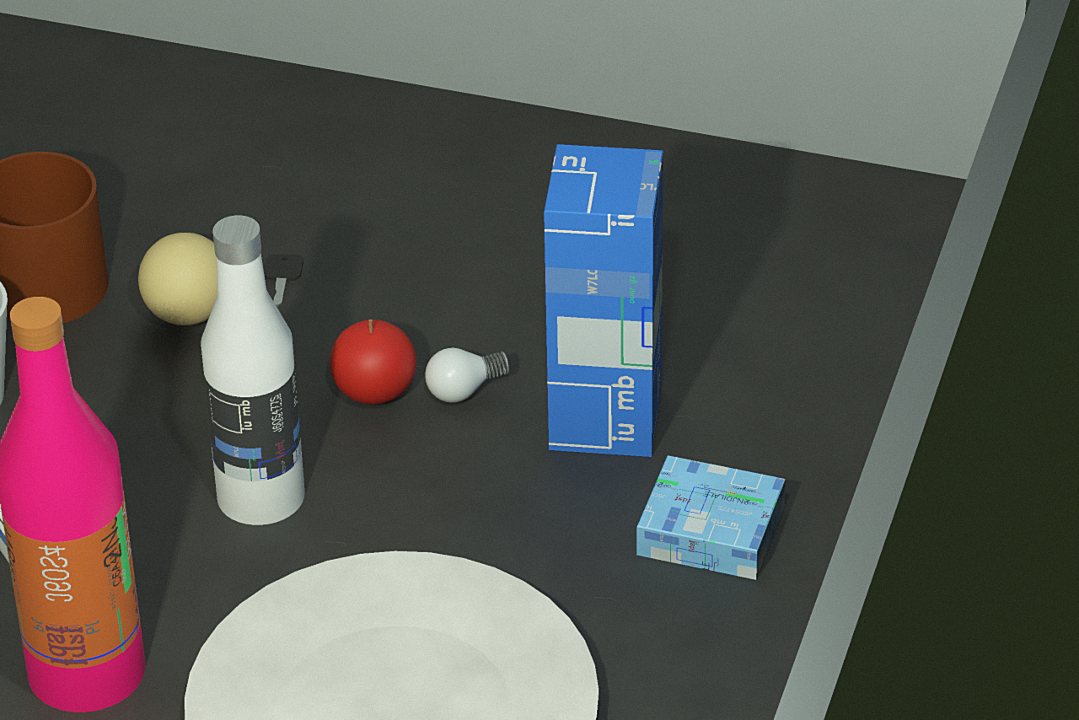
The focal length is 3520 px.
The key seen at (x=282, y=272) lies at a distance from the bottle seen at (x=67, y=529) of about 0.47 m.
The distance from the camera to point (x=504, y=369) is 2.47 m.
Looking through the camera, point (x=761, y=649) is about 2.28 m away.
